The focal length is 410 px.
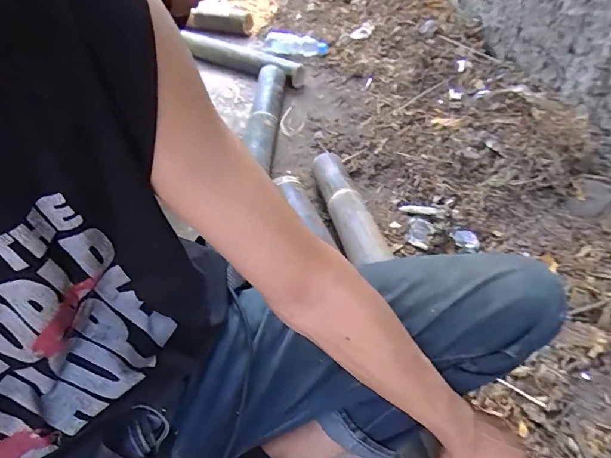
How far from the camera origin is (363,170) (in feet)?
3.655

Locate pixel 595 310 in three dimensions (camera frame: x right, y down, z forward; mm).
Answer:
(495, 139, 704)

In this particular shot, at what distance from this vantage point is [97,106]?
21.8 centimetres

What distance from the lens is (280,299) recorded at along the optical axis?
364 mm

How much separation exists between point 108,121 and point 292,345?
1.068ft

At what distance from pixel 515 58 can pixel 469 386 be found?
1.078m

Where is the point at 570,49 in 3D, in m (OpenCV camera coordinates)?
(0.646, -0.437, 1.003)

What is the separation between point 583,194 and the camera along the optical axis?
2.671 feet

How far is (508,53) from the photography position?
123.9 centimetres

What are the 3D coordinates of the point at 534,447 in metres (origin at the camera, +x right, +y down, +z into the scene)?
(0.346, 0.330, 0.620)

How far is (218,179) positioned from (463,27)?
4.621 ft

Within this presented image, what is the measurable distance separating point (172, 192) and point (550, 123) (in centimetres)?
93.2

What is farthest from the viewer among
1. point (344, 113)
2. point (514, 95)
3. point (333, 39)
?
point (333, 39)

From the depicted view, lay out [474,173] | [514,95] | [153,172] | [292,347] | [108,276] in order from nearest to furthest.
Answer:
[153,172], [108,276], [292,347], [474,173], [514,95]

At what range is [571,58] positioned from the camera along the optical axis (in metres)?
1.009

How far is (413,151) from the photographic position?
105.9cm

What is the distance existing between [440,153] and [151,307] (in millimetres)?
831

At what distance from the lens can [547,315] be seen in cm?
46.6

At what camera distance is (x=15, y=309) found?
0.886 ft

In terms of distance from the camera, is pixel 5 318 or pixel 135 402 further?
pixel 135 402

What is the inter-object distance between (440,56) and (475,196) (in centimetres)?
62.5

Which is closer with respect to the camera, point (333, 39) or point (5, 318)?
point (5, 318)
